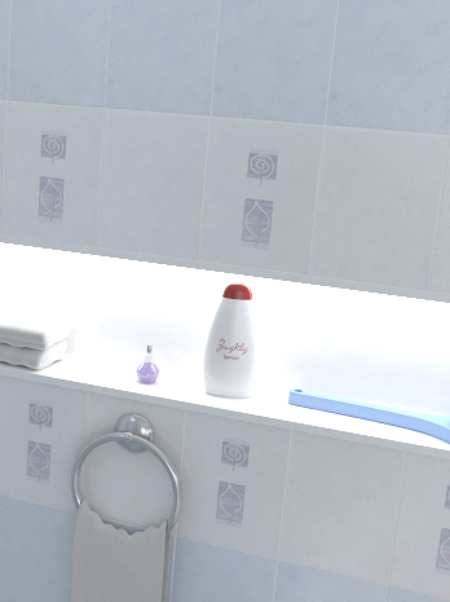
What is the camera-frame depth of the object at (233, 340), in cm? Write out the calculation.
Edge pixels: (231, 283), (231, 398)
Physical size across the line of sight ~ 27.3 cm
Size in the image = 398 - 283 = 115 px
Focal length ~ 1150 px
Depth = focal length * physical size / size in the image = 1150 * 27.3 / 115 = 273.0 cm
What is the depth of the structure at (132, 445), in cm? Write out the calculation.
Edge pixels: (122, 416), (169, 534)
Physical size across the line of sight ~ 30.8 cm
Size in the image = sqrt((169 - 122)**2 + (534 - 416)**2) = 127 px
Depth = focal length * physical size / size in the image = 1150 * 30.8 / 127 = 278.9 cm
